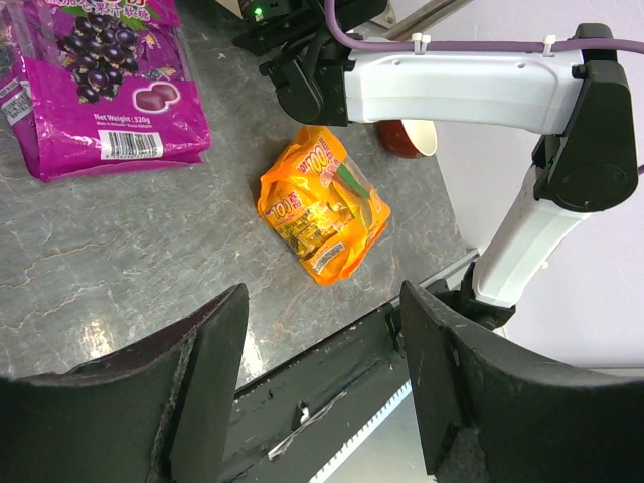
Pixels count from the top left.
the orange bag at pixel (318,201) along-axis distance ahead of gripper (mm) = 218
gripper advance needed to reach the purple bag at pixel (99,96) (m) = 0.190
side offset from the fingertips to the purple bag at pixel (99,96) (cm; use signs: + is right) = -16.9
